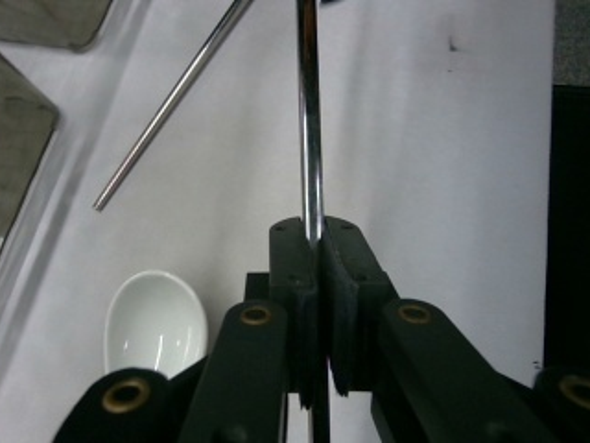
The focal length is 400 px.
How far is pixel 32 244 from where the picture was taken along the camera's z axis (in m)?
0.186

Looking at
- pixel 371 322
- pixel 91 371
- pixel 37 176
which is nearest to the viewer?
pixel 371 322

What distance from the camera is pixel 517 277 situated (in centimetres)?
16.3

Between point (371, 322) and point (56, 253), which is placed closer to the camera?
point (371, 322)

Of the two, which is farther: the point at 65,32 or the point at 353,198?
the point at 65,32

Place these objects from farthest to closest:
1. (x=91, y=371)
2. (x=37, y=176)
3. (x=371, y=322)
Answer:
(x=37, y=176)
(x=91, y=371)
(x=371, y=322)

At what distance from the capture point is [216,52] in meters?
0.214

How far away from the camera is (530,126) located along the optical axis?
183 mm

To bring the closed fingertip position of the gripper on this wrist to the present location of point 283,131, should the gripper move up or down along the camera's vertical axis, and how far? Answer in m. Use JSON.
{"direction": "up", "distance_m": 0.051}

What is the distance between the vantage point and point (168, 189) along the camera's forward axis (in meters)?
0.190

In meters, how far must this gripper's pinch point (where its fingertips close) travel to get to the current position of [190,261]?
0.082

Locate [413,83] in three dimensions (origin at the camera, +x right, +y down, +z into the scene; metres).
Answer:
(0.057, -0.067, 0.196)

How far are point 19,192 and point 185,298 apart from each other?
107mm

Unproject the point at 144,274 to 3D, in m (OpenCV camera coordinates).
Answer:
(-0.058, 0.020, 0.152)

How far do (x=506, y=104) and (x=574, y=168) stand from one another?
92 millimetres

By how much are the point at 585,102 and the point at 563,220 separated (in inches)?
4.40

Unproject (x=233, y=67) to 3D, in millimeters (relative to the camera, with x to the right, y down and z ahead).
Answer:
(-33, -81, 210)

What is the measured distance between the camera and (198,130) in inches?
7.84

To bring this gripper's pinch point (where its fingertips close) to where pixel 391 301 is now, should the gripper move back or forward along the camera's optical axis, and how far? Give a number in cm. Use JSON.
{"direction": "back", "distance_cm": 4.0}

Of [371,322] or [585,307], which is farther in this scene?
[585,307]

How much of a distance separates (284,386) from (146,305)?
121 mm

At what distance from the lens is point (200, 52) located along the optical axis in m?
0.212

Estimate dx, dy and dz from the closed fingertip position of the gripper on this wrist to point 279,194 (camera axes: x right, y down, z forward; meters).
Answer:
(-0.012, -0.020, 0.070)

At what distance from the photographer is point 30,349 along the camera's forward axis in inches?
6.70

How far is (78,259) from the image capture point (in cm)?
18.2

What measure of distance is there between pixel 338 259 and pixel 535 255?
0.119 metres

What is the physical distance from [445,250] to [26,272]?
0.621 feet
